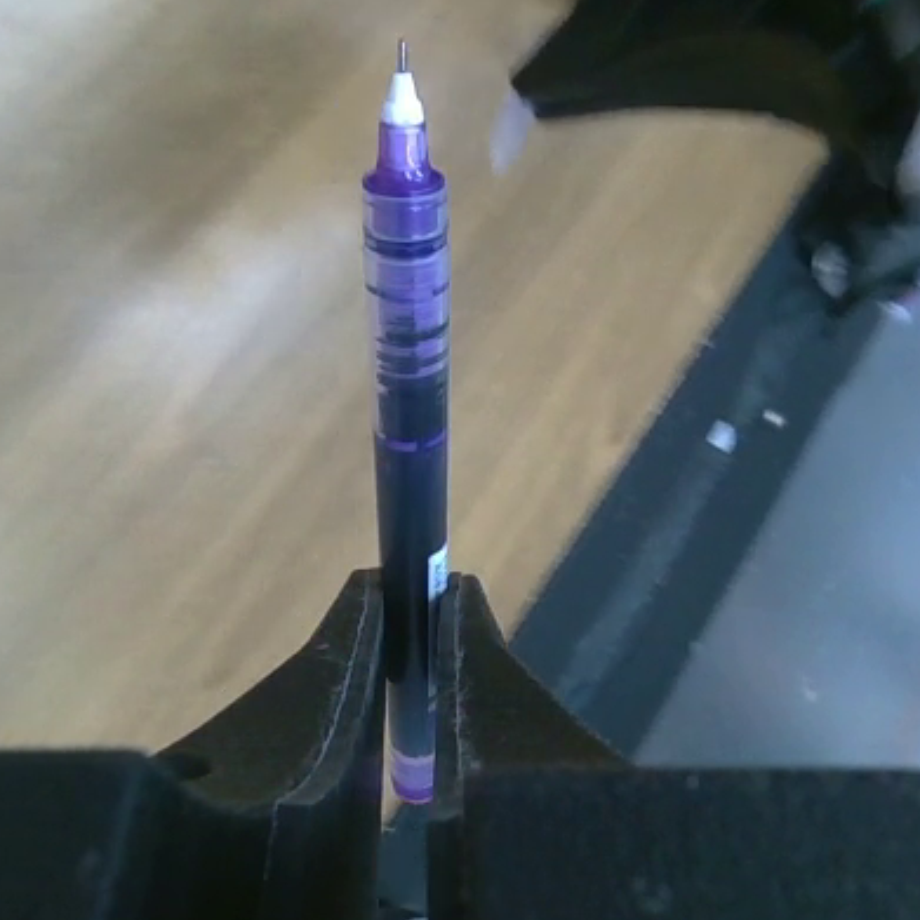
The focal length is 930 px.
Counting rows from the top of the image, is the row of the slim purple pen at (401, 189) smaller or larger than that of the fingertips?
Smaller
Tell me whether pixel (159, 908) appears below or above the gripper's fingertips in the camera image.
Below
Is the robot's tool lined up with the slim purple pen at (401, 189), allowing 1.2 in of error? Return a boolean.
False
